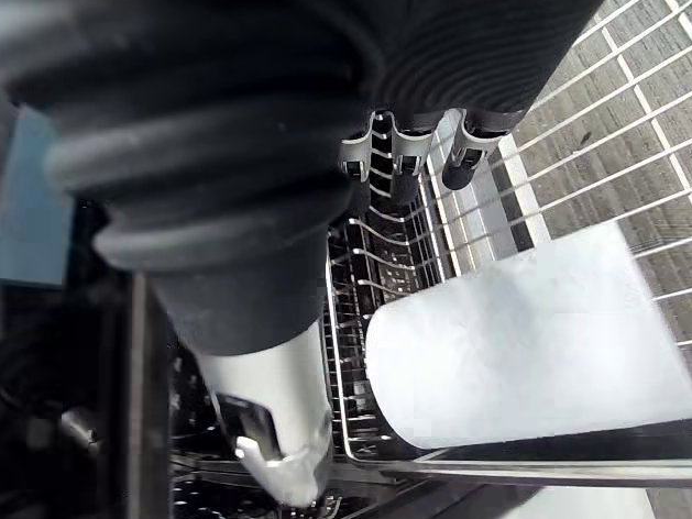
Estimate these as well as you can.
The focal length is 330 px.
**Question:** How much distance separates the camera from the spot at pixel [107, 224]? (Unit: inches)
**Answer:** Approximately 4 in.

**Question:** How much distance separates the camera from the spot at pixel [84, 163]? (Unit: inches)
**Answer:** Approximately 2 in.

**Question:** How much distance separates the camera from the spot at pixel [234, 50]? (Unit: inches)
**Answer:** Approximately 2 in.

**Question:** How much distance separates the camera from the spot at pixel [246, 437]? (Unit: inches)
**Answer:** Approximately 3 in.

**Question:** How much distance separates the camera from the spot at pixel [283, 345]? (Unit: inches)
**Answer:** Approximately 3 in.

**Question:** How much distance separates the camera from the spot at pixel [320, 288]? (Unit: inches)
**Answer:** Approximately 3 in.

